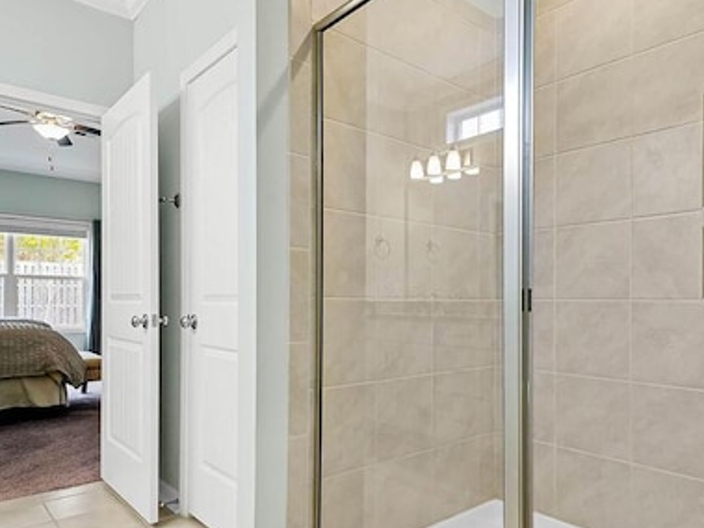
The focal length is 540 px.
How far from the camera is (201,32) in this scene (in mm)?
2465

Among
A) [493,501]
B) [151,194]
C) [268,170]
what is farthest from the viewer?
[151,194]

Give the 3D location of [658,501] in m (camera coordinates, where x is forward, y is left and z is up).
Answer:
(1.73, -1.04, -0.80)

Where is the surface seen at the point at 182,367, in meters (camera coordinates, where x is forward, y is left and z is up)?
(2.44, 0.75, -0.46)

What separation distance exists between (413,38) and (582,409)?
4.80ft

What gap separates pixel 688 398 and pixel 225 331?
1.68 m

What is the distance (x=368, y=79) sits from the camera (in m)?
1.79

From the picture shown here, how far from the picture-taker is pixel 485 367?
4.75ft

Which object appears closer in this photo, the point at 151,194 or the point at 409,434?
the point at 409,434

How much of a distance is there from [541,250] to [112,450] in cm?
230

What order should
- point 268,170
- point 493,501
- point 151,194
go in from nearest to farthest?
point 493,501 → point 268,170 → point 151,194

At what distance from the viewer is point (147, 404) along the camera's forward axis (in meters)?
2.39

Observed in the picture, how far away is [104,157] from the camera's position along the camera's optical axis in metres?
2.98

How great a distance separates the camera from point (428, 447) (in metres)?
1.76

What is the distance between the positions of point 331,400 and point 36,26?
2.47 metres

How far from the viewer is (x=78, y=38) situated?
9.76 ft

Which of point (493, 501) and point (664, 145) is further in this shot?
point (664, 145)

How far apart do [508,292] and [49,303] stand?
7527mm

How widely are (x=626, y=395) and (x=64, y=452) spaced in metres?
3.27

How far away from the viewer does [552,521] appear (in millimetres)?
2013

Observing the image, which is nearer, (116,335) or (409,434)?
(409,434)

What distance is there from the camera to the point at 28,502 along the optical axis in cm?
261

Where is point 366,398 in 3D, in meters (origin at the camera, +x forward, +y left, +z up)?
(1.73, -0.05, -0.44)
